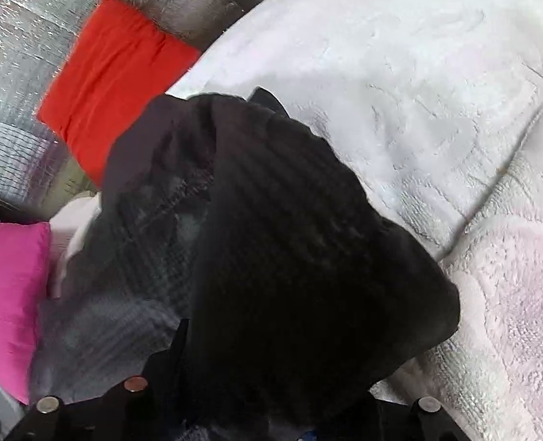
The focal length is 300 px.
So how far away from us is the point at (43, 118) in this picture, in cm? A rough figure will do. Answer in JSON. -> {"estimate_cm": 64}
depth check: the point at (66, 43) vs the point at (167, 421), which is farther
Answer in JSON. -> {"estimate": "point at (66, 43)"}
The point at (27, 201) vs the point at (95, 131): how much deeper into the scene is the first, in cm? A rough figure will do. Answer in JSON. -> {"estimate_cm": 20}
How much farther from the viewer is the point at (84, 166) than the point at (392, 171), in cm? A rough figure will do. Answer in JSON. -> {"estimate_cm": 49}
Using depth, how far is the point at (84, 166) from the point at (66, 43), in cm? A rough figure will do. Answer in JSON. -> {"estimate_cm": 38}
